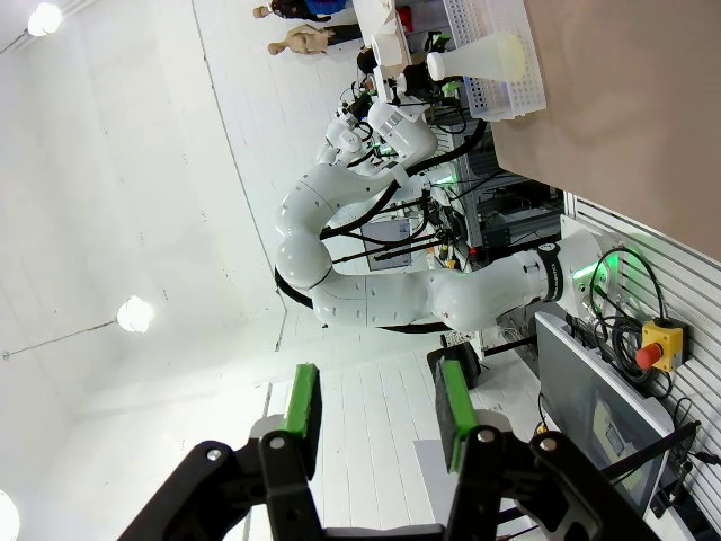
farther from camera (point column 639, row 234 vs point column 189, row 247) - Point column 189, row 247
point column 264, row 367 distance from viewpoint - 3.98 metres
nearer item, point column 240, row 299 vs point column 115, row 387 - Point column 115, row 387
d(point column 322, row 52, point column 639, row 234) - 4.78 metres
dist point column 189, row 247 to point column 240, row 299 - 0.95 metres
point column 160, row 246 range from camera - 4.84 metres
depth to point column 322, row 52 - 4.49 metres
